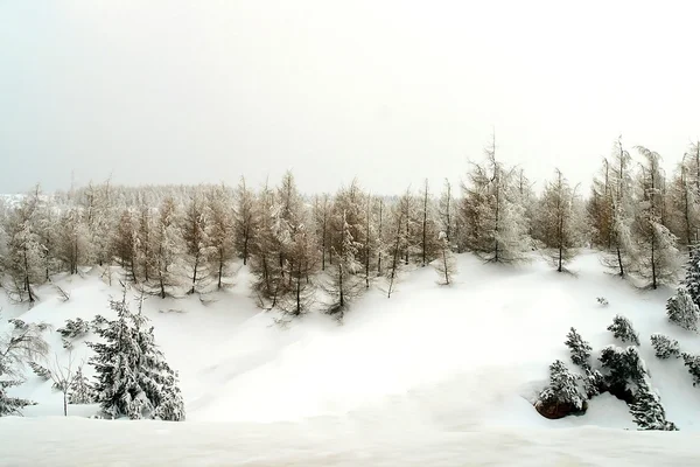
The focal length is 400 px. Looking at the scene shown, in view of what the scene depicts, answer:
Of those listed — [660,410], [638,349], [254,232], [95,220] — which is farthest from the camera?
[95,220]

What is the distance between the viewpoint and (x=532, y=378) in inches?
719

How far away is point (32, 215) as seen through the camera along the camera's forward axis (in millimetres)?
39094

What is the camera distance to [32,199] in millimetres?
39750

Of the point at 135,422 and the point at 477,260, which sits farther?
the point at 477,260

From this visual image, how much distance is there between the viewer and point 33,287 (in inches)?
1491

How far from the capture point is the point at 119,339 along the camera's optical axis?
13.5 metres

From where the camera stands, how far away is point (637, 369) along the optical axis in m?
17.9

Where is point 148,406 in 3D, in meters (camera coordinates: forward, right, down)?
(12.84, -6.53, 5.62)

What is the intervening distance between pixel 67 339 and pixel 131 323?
20440 mm

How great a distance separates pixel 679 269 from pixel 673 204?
657 centimetres

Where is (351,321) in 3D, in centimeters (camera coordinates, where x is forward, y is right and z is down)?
(2847, 13, 633)

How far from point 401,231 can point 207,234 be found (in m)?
17.0

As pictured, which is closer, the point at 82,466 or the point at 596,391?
the point at 82,466

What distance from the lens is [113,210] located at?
5359 cm

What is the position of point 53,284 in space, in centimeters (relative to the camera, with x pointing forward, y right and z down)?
(3731, -2799, 478)

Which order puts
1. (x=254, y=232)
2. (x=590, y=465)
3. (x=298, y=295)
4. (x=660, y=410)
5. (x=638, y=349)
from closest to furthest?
1. (x=590, y=465)
2. (x=660, y=410)
3. (x=638, y=349)
4. (x=298, y=295)
5. (x=254, y=232)

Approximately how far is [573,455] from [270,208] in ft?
105

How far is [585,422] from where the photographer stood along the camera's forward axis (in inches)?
671

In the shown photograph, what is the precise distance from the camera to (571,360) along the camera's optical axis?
1955 centimetres

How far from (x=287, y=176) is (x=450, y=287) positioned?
56.8 ft

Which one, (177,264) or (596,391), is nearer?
(596,391)

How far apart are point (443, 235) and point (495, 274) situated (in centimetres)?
544
